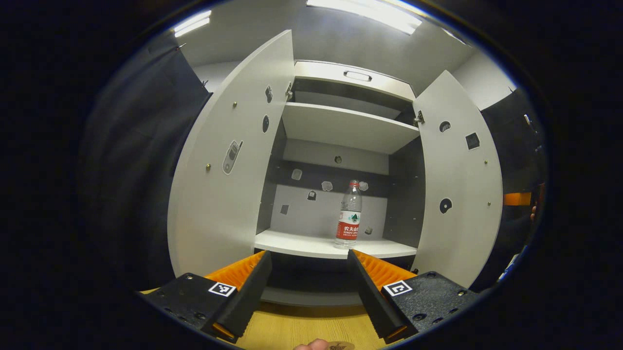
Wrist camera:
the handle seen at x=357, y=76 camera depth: 464 millimetres
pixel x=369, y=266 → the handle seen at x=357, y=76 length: 663 millimetres
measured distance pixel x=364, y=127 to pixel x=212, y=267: 589 millimetres
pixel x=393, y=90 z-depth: 457 millimetres
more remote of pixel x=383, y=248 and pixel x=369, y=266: pixel x=383, y=248
